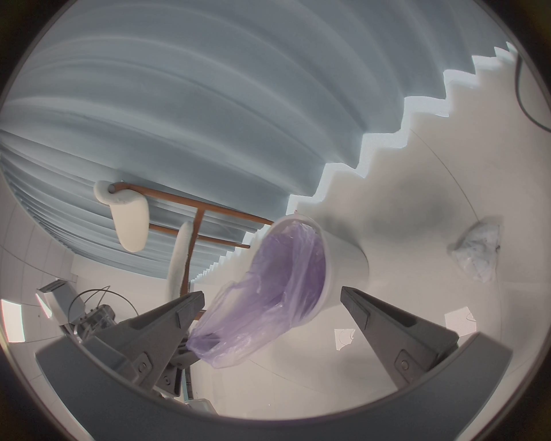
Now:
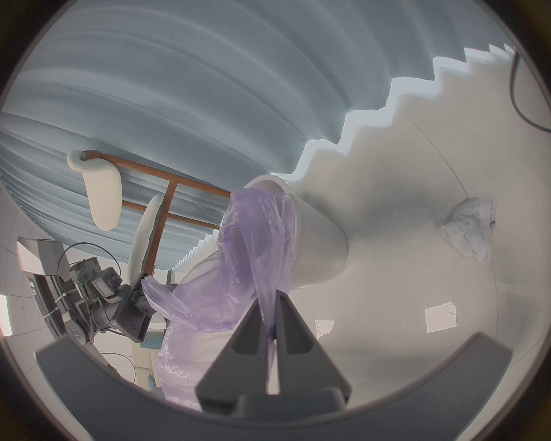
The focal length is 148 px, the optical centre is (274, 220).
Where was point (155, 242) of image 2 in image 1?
[186, 265]
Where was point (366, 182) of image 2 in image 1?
[384, 207]
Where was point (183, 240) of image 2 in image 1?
[205, 256]
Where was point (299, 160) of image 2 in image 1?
[319, 182]
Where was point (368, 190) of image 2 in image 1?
[387, 215]
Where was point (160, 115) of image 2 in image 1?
[183, 146]
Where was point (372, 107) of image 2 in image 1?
[387, 131]
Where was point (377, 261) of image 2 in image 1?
[395, 281]
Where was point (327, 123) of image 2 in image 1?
[345, 148]
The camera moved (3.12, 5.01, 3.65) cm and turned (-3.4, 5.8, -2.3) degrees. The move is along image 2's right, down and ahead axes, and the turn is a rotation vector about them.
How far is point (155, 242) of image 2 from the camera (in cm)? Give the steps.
In image 1: (186, 265)
Lens distortion: too large to triangulate
Depth by eye ~ 43.1 cm
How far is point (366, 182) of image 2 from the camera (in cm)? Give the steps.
In image 1: (384, 207)
Lens distortion: too large to triangulate
Depth by eye ~ 33.8 cm
